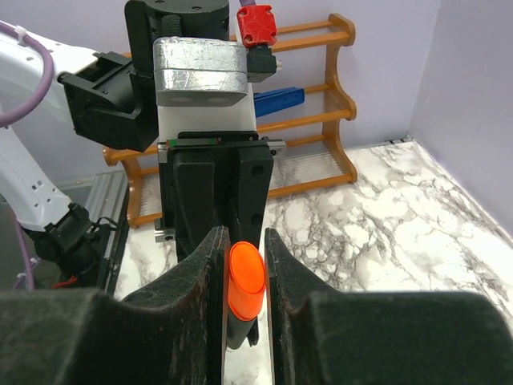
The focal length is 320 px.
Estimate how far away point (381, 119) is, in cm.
81.6
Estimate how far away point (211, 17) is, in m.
0.200
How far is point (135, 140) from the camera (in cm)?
26.5
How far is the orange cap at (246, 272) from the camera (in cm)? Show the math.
Actual size ≈ 3.5 cm
Edge pixels: (246, 242), (246, 320)
Apparent size = 320 − 242 = 78 px
Distance from the camera = focal length × actual size / apparent size = 320 × 3.5 / 78 = 14.4 cm
